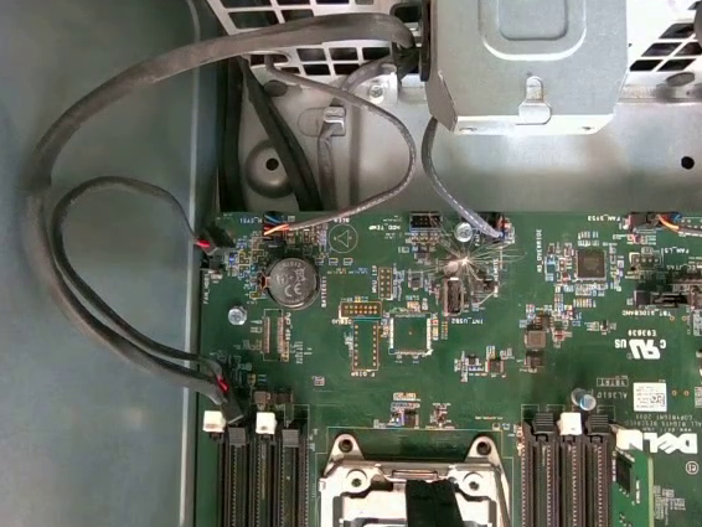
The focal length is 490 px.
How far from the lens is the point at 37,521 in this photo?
0.119 m

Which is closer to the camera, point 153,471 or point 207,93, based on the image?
point 153,471

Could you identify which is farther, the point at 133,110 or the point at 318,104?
the point at 318,104

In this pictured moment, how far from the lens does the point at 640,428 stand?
191mm

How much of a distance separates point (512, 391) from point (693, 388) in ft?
0.239

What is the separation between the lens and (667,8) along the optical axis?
0.160 m

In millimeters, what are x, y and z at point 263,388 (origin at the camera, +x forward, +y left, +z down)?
(202, 36, 51)

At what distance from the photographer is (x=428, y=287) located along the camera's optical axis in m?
0.200

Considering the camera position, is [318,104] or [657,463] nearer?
[657,463]

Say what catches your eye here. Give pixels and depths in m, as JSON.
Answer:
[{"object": "metal bracket", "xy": [530, 44], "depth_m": 0.122}]

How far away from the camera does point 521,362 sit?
19.5 cm

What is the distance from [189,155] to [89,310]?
0.290 feet

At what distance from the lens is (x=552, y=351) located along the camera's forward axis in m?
0.195

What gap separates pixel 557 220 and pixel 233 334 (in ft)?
0.464

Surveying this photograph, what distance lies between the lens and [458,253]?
0.200 m

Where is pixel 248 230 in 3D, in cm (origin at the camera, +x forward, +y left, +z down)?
(20.8, 4.3, -1.4)

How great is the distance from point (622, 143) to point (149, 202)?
0.197 meters

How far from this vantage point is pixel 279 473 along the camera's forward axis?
19.5 cm
